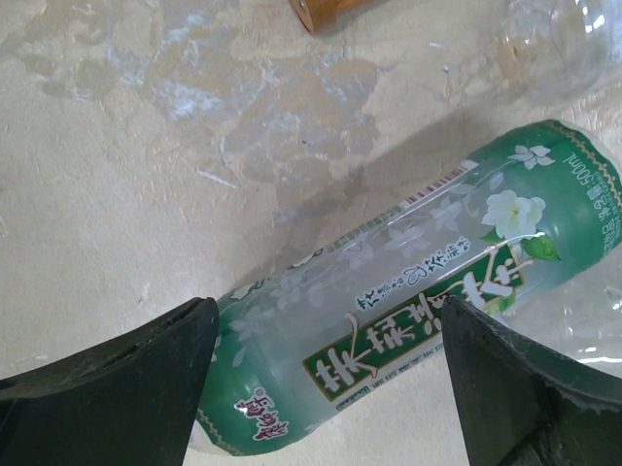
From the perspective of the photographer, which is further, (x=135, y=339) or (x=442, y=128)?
(x=442, y=128)

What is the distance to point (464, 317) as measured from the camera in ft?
0.391

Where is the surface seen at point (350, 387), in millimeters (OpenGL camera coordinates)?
(13, -52, -139)

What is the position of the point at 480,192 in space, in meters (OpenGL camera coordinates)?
(0.059, 0.014, -0.141)

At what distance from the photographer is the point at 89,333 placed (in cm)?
20.8

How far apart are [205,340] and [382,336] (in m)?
0.057

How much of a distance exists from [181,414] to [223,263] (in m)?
0.095

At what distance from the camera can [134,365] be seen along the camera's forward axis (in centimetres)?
9.3

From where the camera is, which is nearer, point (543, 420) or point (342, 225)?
point (543, 420)

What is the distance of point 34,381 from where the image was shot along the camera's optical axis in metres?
0.081

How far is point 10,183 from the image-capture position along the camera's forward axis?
20.6 centimetres

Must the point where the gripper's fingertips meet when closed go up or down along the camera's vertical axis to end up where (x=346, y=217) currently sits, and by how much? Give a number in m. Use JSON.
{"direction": "up", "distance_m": 0.033}

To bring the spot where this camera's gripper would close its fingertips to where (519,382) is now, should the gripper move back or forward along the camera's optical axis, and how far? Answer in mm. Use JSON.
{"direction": "back", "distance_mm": 69}

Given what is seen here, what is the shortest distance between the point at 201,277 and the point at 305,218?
5.7 centimetres

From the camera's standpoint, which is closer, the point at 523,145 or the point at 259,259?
the point at 523,145

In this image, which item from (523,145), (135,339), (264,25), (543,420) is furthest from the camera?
(264,25)

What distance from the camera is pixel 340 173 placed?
0.203 metres

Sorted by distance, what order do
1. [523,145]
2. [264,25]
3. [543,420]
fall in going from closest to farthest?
1. [543,420]
2. [523,145]
3. [264,25]

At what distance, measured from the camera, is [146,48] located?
202 mm

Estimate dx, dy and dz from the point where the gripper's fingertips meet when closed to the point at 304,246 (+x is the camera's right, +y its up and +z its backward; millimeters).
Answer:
(-9, 19, -56)

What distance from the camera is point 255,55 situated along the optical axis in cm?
20.1

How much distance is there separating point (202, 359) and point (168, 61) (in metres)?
0.141

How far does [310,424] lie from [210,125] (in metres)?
0.139

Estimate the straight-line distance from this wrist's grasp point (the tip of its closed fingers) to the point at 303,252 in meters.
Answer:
0.060

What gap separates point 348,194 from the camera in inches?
7.99

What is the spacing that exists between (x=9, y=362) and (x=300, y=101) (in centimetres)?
18.6

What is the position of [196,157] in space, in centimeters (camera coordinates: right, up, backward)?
(-5.3, 3.6, -20.4)
